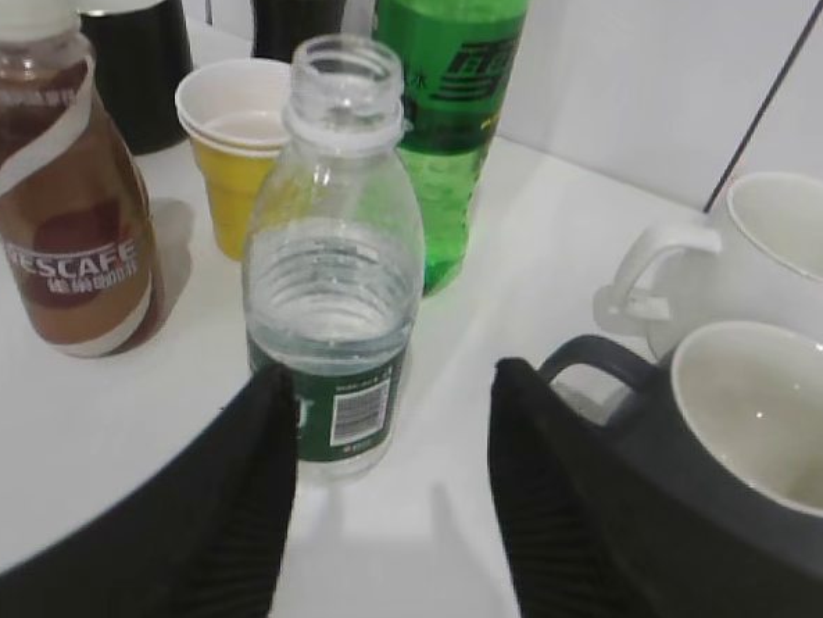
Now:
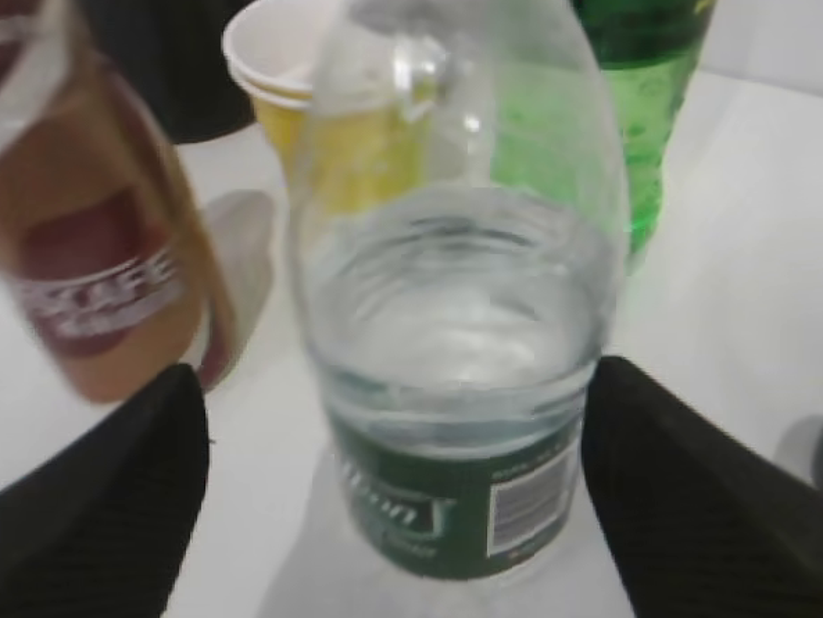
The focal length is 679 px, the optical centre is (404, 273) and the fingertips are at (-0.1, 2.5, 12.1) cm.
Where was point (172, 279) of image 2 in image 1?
[134, 259]
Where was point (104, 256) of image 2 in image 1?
[91, 240]
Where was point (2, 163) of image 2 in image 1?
[33, 177]
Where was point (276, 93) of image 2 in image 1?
[208, 138]
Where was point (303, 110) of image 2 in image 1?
[230, 152]
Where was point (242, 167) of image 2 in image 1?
[168, 181]
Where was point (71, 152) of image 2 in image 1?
[82, 173]
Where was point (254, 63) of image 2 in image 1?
[194, 113]
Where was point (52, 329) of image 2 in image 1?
[46, 286]
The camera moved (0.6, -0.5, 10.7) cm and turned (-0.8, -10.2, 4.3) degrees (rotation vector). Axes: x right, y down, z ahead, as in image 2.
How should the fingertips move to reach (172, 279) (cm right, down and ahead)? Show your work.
In image 1: (134, 259)
Lens distortion: small
Corrected for the turn = (134, 259) rotated by (0.8, 10.2, -4.3) degrees = (265, 265)
Parallax in x = 265 - 172 = 93 px
Pixels from centre = 265 - 404 = -139 px
Depth = (focal length * move right - pixels from centre * move ahead) / parallax = (679 * 0.6 - (-139) * 10.7) / 93 = (407.4 - (-1487.3)) / 93 = 1894.7 / 93 = 20.4 cm
Right of the camera = (x - centre x) * depth / focal length = (172 - 404) * 20.4 / 679 = -7.0 cm
Down from the camera = (y - centre y) * depth / focal length = (279 - 273) * 20.4 / 679 = 0.2 cm
From the fingertips = (right, down, depth) - fingertips = (-7.0, 0.2, 20.4) - (-0.1, 2.5, 12.1) = (-6.9, -2.3, 8.3) cm
Between the fingers? no
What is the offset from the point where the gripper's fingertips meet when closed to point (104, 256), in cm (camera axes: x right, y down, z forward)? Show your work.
In image 1: (91, 240)
Lens distortion: small
Corrected for the turn = (91, 240) rotated by (0.8, 10.2, -4.3) degrees = (226, 251)
Parallax in x = 226 - 104 = 122 px
Pixels from centre = 226 - 404 = -178 px
Depth = (focal length * move right - pixels from centre * move ahead) / parallax = (679 * 0.6 - (-178) * 10.7) / 122 = (407.4 - (-1904.6)) / 122 = 2312 / 122 = 19.0 cm
Right of the camera = (x - centre x) * depth / focal length = (104 - 404) * 19.0 / 679 = -8.4 cm
Down from the camera = (y - centre y) * depth / focal length = (256 - 273) * 19.0 / 679 = -0.5 cm
From the fingertips = (right, down, depth) - fingertips = (-8.4, -0.5, 19.0) - (-0.1, 2.5, 12.1) = (-8.3, -3.0, 6.9) cm
Between the fingers? no
